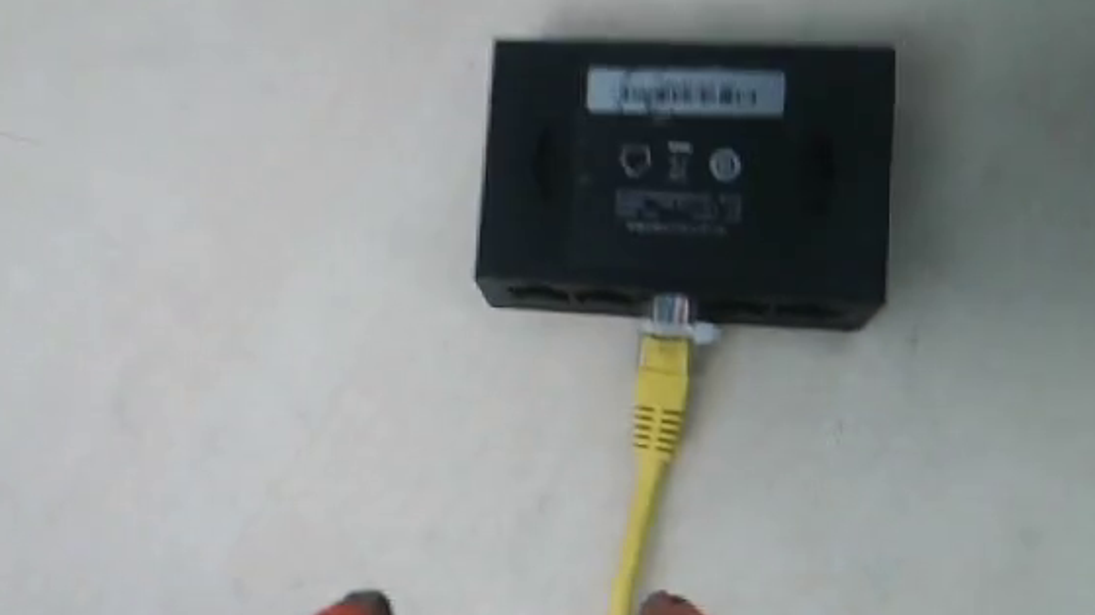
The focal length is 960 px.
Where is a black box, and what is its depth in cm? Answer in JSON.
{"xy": [706, 173], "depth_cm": 19.6}
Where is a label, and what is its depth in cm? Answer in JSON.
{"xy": [619, 91], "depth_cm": 20.0}
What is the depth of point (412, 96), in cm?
23.2
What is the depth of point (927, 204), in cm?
21.3
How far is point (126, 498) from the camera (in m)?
0.226
